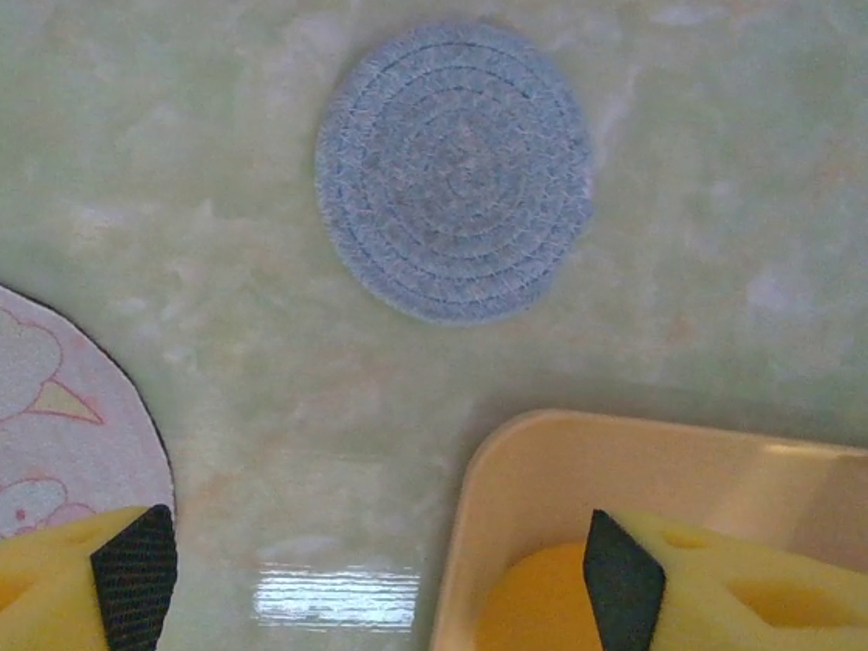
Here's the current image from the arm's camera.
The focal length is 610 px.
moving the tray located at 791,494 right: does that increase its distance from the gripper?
yes

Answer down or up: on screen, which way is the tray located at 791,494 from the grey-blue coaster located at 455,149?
down

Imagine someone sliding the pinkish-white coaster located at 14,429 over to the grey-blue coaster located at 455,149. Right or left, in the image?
right

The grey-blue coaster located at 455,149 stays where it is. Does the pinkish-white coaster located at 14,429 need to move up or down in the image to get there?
up

